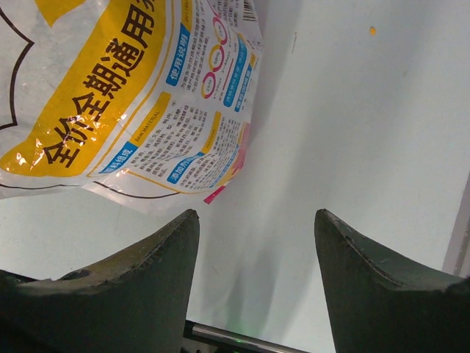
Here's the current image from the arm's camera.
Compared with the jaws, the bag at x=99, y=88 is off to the left.
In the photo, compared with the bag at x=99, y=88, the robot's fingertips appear lower.
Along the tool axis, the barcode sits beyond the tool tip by 19.7 cm.
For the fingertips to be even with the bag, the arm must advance 5.7 cm.
